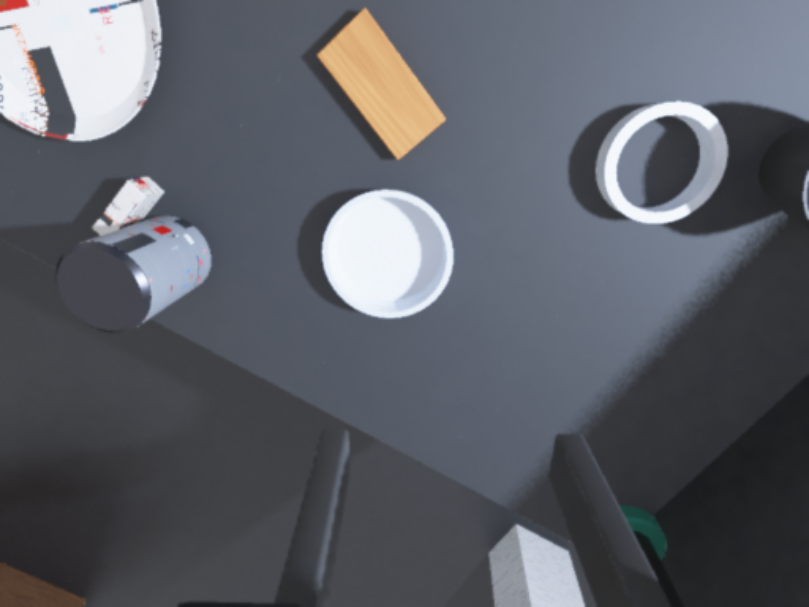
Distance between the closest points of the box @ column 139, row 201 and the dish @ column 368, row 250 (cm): 15.8
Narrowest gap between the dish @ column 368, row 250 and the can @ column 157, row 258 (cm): 11.4
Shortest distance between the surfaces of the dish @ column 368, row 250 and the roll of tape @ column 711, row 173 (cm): 13.3
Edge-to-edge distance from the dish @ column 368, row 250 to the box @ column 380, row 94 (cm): 2.5
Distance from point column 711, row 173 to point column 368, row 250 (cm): 29.2
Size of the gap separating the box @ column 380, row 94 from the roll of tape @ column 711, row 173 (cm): 13.2
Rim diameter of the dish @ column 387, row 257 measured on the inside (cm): 10.7
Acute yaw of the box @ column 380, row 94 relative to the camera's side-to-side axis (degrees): 51
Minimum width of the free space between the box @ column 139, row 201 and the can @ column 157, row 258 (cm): 0.5
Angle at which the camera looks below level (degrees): 68
